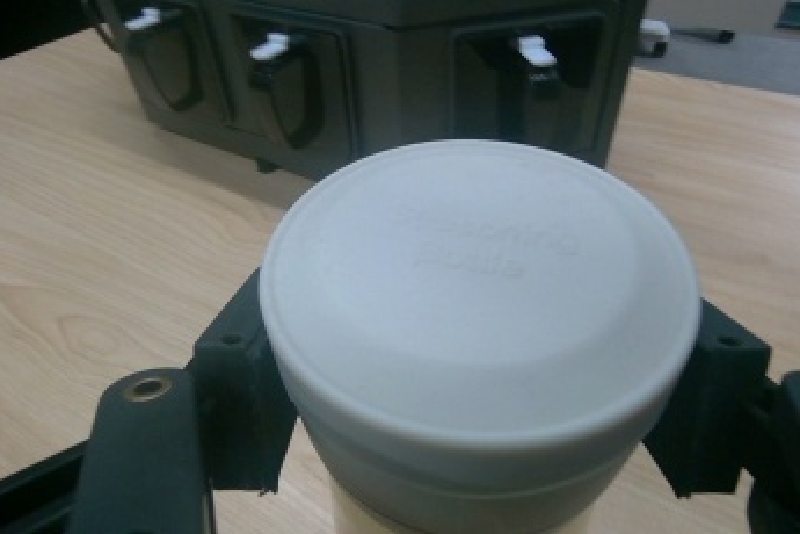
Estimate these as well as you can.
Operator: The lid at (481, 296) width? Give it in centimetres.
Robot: 6.1 centimetres
